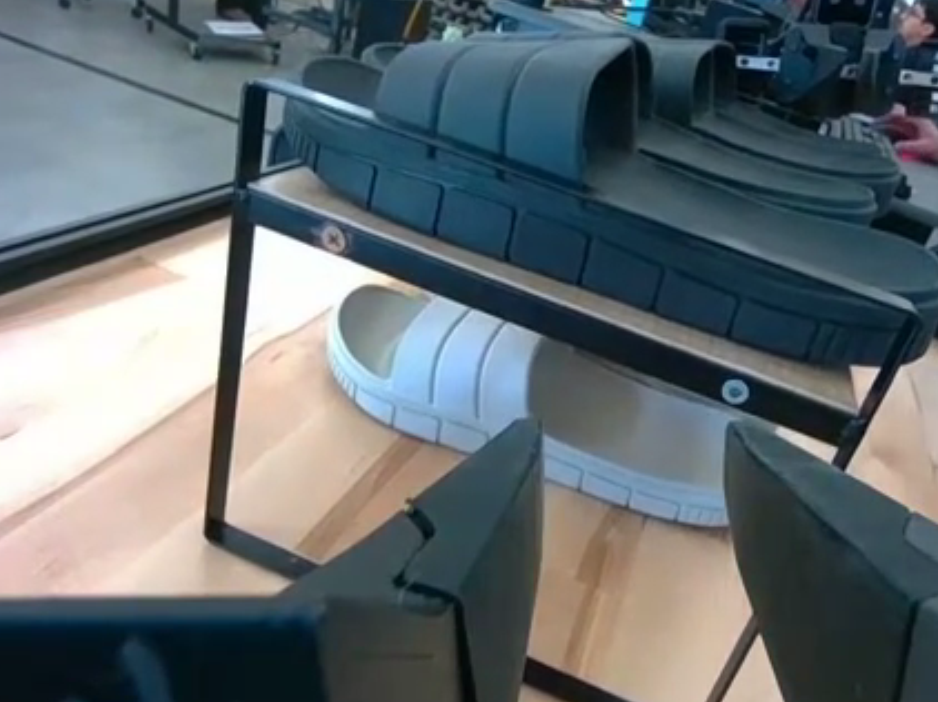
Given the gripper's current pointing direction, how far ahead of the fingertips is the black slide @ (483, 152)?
12.5 cm

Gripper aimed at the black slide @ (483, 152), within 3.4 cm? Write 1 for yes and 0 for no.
0

